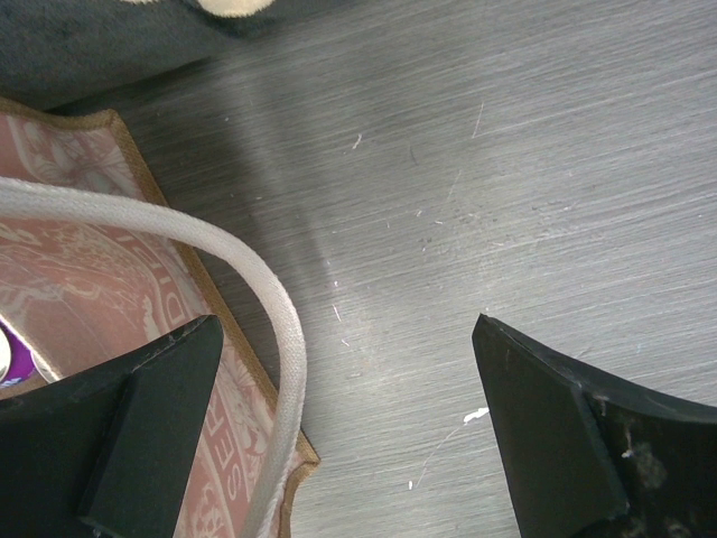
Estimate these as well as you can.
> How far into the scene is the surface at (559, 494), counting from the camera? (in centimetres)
~8.9 centimetres
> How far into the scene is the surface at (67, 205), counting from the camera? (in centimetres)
~15.5 centimetres
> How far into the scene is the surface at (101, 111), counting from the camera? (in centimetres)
~32.8 centimetres
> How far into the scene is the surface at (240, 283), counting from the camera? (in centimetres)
~36.1 centimetres
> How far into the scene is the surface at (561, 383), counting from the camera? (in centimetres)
~8.7 centimetres
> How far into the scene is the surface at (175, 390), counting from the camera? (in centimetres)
~11.4 centimetres
